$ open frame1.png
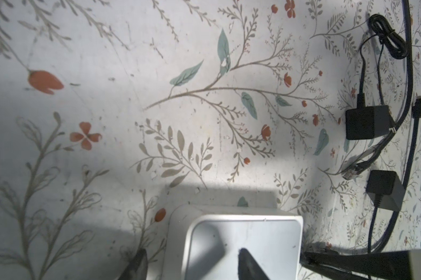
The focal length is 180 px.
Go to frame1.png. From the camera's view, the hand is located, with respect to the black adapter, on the left.
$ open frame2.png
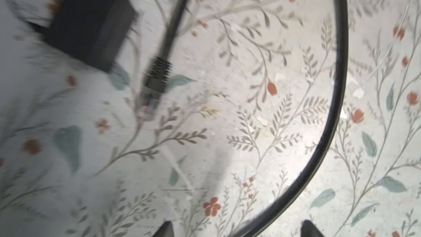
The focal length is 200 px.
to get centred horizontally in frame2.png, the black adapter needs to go right.
